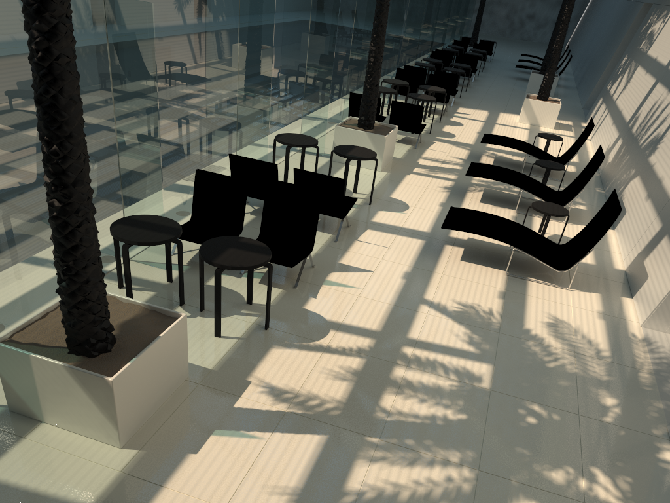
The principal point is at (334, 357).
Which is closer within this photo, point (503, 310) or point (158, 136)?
point (158, 136)

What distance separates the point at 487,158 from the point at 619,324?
22.8 ft

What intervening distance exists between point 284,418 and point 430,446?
123 cm

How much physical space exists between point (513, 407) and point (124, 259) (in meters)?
3.92

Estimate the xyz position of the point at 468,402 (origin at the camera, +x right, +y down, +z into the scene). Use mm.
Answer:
(1228, 410, 5237)

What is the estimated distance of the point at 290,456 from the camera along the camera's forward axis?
14.5ft

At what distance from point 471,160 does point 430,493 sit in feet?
32.1

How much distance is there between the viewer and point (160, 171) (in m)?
5.94

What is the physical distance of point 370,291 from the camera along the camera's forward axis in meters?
6.78

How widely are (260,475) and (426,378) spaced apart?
2017 millimetres

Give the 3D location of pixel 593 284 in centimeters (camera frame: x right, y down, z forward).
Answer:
(350, -99, 772)

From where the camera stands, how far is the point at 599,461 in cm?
479

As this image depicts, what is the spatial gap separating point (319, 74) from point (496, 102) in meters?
10.3

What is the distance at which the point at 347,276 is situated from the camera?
704 centimetres

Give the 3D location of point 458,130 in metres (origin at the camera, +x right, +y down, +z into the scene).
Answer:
(3.12, -5.74, 14.43)

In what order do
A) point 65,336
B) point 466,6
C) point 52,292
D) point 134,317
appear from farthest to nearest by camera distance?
point 466,6 > point 52,292 > point 134,317 > point 65,336

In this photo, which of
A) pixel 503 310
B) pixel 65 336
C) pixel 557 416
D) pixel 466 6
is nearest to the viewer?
pixel 65 336

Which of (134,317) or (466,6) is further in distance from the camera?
(466,6)

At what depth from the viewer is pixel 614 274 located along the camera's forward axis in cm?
810

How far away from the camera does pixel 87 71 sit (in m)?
5.25

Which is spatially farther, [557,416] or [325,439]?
[557,416]

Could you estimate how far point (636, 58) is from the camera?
47.9 feet

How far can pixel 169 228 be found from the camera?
570 cm
